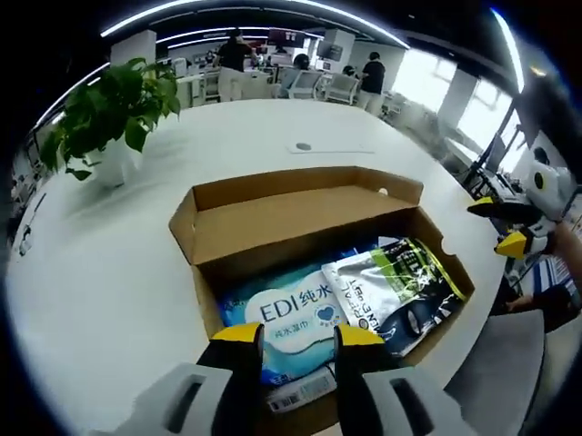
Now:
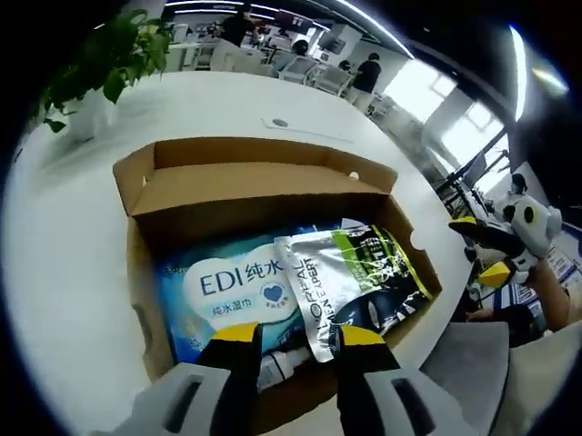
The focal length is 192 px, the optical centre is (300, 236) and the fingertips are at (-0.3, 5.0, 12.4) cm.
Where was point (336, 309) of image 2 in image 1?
[380, 321]
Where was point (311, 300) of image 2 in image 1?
[359, 316]
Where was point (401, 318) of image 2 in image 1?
[438, 321]
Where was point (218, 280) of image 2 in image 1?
[277, 307]
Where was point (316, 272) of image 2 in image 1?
[361, 291]
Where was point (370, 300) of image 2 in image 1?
[410, 309]
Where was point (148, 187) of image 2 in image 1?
[198, 232]
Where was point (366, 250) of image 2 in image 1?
[402, 264]
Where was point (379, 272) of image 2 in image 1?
[415, 282]
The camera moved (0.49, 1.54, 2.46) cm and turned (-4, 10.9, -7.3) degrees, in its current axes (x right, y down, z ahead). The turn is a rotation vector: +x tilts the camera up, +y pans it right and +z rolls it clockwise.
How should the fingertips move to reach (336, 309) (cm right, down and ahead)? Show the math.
In image 1: (380, 321)
Lens distortion: too large to triangulate
Estimated depth ≈ 15.0 cm
Right of the camera ≈ 3.0 cm
Down from the camera ≈ 6.1 cm
Offset = (right, down, depth) - fingertips = (3.0, 6.1, 15.0) - (-0.3, 5.0, 12.4) = (3.3, 1.1, 2.6) cm
Between the fingers? no
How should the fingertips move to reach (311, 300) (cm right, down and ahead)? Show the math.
In image 1: (359, 316)
Lens distortion: small
Corrected for the turn = (359, 316) rotated by (4, -10.9, 7.3) degrees = (311, 302)
Parallax in y = 302 - 300 = 2 px, too small to triangulate
Estimated depth ≈ 15.1 cm
Right of the camera ≈ 0.9 cm
Down from the camera ≈ 5.2 cm
Offset = (right, down, depth) - fingertips = (0.9, 5.2, 15.1) - (-0.3, 5.0, 12.4) = (1.2, 0.2, 2.7) cm
Between the fingers? no
